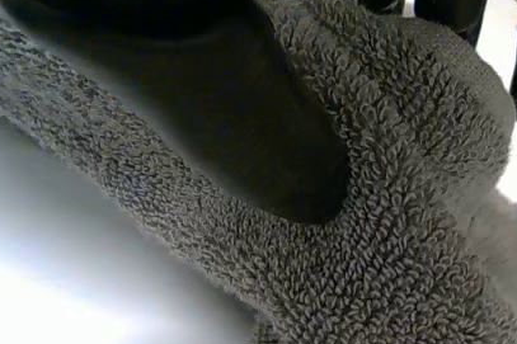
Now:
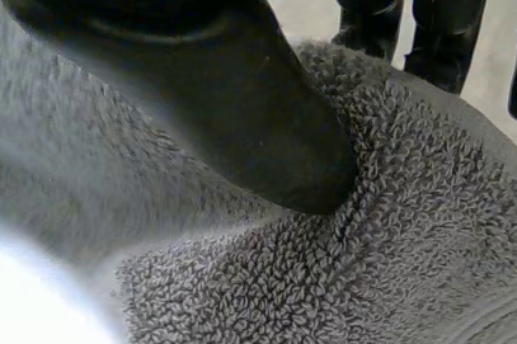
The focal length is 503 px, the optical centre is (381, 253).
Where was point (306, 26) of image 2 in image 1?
out of view
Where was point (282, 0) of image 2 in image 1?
out of view
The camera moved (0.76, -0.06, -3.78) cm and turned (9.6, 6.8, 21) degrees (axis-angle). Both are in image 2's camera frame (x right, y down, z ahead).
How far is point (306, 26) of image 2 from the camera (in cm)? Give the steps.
Same point in image 1: out of view, so can't triangulate
Estimated depth ≈ 87.8 cm
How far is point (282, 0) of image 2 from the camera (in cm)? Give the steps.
Same point in image 1: out of view, so can't triangulate
Estimated depth ≈ 89.5 cm
